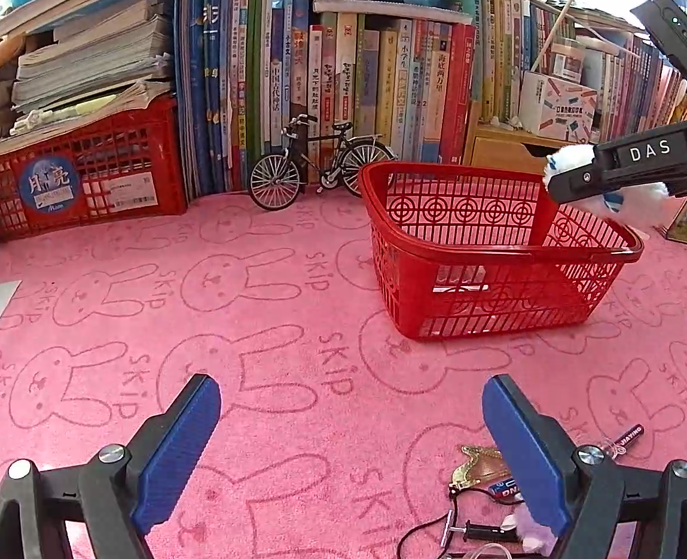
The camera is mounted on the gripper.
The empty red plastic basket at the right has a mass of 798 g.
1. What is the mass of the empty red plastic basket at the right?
798 g
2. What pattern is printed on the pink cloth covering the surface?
The pink cloth is printed with outlined rabbits and the word "skip".
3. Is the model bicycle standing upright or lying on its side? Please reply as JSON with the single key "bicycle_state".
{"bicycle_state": "upright"}
4. Not the pixel distance, the real one: how far is the surface at [242, 167] from the spot seen at [626, 439] (cm)? A rough figure will do. Return JSON.
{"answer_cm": 46}
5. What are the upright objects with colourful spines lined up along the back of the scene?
They are books.
6. what depth is the red crate seen at [82, 187] at
(in cm) A rough figure will do. Return JSON.
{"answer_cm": 35}
